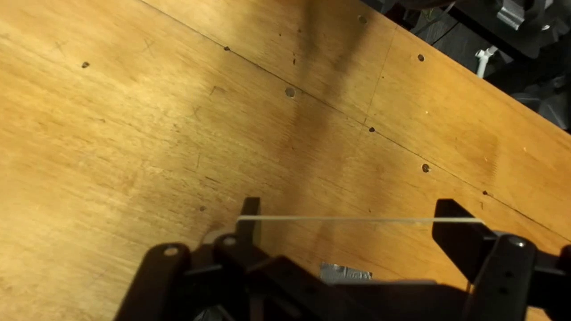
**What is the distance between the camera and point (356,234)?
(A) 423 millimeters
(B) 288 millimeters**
B

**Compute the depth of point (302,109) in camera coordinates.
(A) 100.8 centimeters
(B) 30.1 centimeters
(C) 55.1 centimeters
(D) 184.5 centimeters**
B

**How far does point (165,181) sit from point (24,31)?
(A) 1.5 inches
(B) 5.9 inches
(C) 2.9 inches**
B

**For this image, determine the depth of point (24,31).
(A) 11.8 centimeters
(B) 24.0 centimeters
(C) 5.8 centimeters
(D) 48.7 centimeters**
B

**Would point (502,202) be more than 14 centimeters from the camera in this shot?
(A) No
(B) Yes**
B

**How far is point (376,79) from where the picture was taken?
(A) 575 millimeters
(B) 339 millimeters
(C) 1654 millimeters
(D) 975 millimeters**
B

